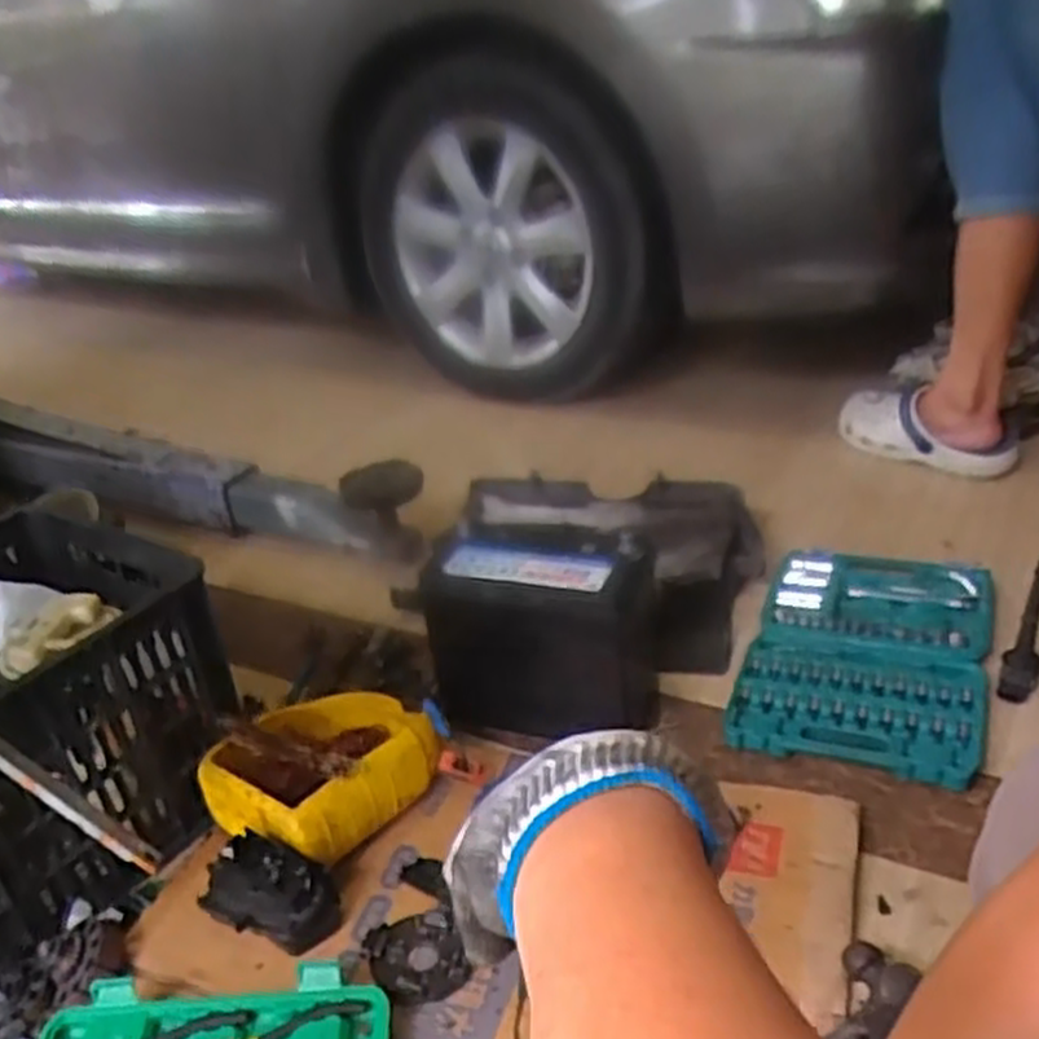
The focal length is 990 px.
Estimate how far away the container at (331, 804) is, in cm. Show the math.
Edge pixels: (197, 771), (437, 771)
Actual size ≈ 24.6 cm
Size in pixels = 437 − 197 = 240 px
Distance = focal length × actual size / size in pixels = 990 × 24.6 / 240 = 101.5 cm
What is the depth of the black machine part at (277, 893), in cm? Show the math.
Edge pixels: (210, 864), (338, 928)
Actual size ≈ 13.0 cm
Size in pixels = √((338 − 210)² + (928 − 864)²) = 143 px
Distance = focal length × actual size / size in pixels = 990 × 13.0 / 143 = 90.0 cm
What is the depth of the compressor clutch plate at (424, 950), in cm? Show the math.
Edge pixels: (370, 974), (462, 945)
Actual size ≈ 8.4 cm
Size in pixels = √((462 − 370)² + (974 − 945)²) = 96 px
Distance = focal length × actual size / size in pixels = 990 × 8.4 / 96 = 86.6 cm
